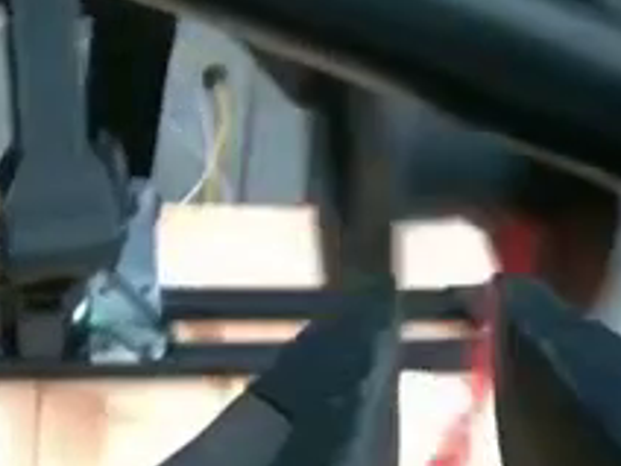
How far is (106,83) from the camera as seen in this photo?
0.911 meters

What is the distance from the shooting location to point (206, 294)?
0.742 meters

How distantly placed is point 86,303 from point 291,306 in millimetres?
157

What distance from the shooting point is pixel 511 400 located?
9.4cm

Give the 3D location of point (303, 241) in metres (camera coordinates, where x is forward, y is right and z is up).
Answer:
(0.822, -0.005, -0.006)

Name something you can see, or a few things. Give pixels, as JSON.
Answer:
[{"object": "red cord", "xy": [440, 455]}]

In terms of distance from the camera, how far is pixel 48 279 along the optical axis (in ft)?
2.029

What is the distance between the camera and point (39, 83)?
1.872 feet

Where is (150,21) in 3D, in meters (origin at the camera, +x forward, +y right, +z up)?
(0.883, -0.149, 0.199)

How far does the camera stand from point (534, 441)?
0.285 feet

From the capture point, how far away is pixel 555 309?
0.306 ft

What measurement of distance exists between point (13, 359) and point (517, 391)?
620 millimetres

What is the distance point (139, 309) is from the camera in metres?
0.704
